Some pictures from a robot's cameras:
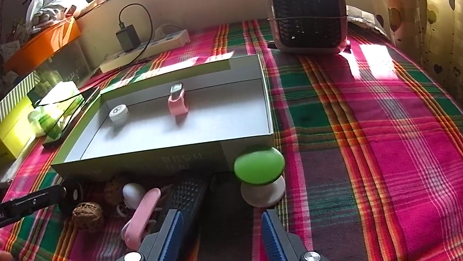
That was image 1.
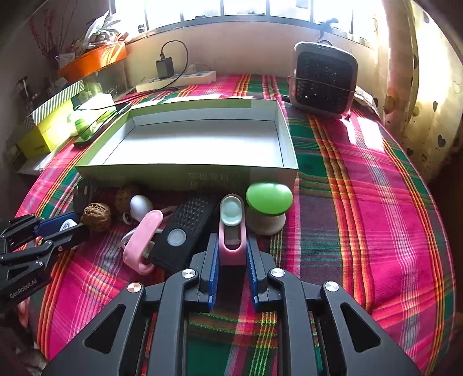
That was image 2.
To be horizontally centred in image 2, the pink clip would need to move right.
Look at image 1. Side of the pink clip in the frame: left.
